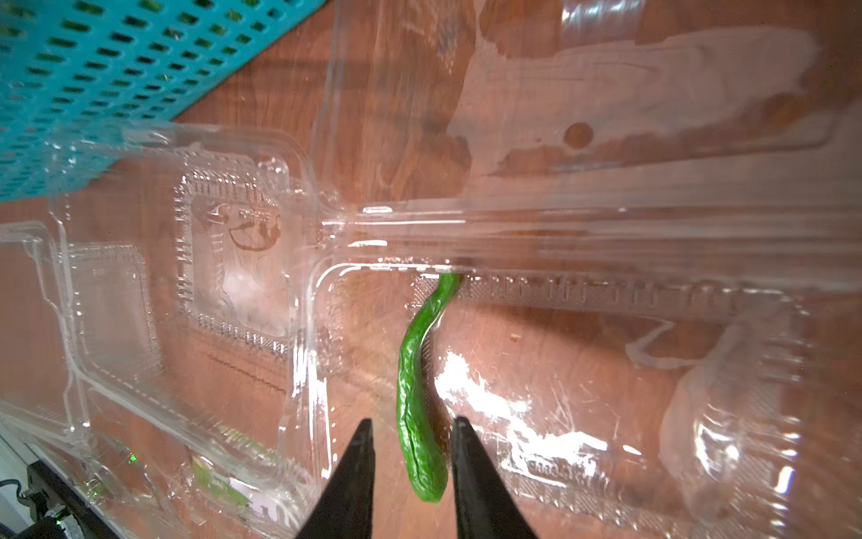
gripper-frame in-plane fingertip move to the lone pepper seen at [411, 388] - 0.6 centimetres left; 2.4 centimetres down.
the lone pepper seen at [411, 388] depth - 14.3 centimetres.
